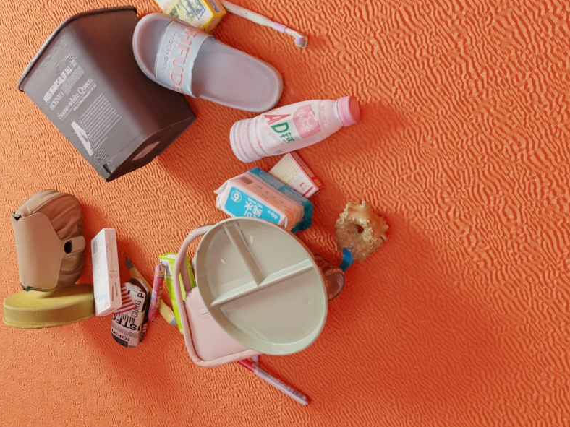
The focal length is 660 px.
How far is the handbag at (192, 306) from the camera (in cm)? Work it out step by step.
Opposite edges: (193, 229), (240, 360)
True size ~ 23.4 cm
Size in pixels = sqrt((240 - 193)**2 + (360 - 229)**2) = 139 px
Distance from the camera = focal length * true size / size in pixels = 660 * 23.4 / 139 = 111.1 cm
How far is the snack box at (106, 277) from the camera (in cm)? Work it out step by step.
Opposite edges: (103, 228), (108, 314)
True size ~ 16.7 cm
Size in pixels = sqrt((108 - 103)**2 + (314 - 228)**2) = 86 px
Distance from the camera = focal length * true size / size in pixels = 660 * 16.7 / 86 = 128.2 cm
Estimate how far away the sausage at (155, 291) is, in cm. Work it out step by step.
Opposite edges: (161, 263), (151, 321)
True size ~ 11.1 cm
Size in pixels = sqrt((161 - 151)**2 + (321 - 263)**2) = 59 px
Distance from the camera = focal length * true size / size in pixels = 660 * 11.1 / 59 = 124.2 cm
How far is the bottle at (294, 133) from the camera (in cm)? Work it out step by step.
Opposite edges: (230, 145), (359, 106)
True size ~ 20.0 cm
Size in pixels = sqrt((359 - 230)**2 + (145 - 106)**2) = 135 px
Distance from the camera = focal length * true size / size in pixels = 660 * 20.0 / 135 = 97.8 cm
